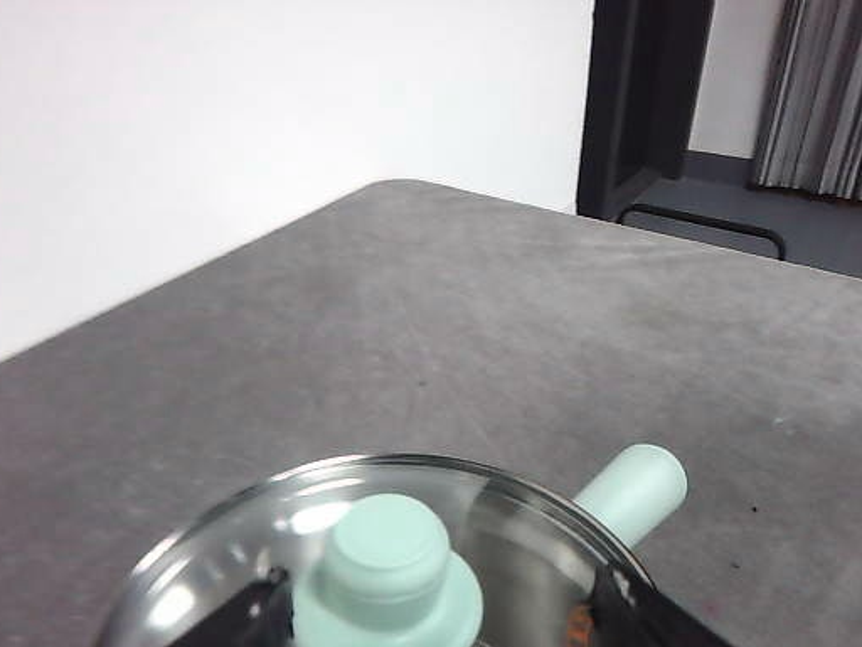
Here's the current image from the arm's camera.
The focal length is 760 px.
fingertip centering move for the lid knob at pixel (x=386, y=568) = 1.4 centimetres to the left, 2.8 centimetres down
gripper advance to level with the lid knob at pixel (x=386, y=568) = 4.1 centimetres
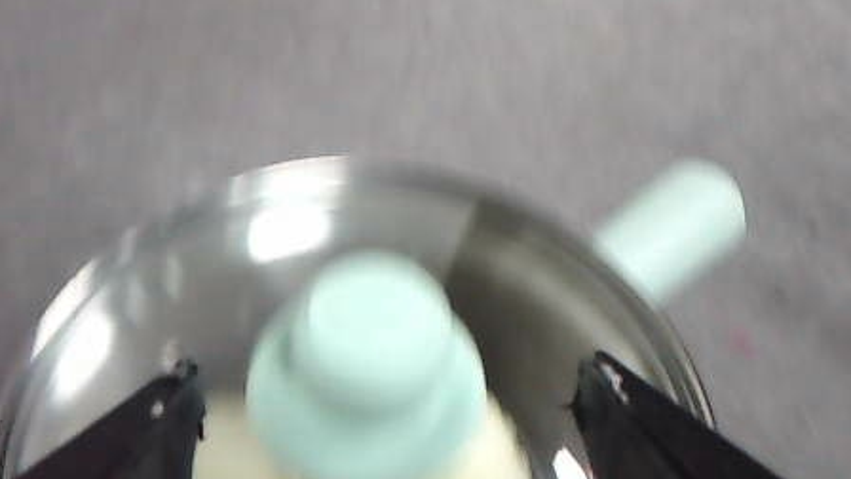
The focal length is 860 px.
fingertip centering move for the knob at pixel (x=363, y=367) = 0.6 centimetres to the left, 1.7 centimetres down
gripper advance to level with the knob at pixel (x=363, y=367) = 2.2 centimetres
